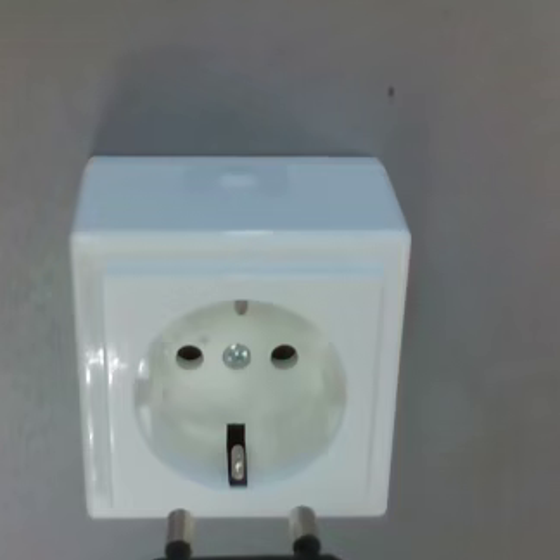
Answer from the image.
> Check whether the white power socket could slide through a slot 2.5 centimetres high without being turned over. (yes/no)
no
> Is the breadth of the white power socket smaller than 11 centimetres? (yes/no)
yes
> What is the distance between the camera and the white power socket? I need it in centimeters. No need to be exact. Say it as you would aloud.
twenty centimetres
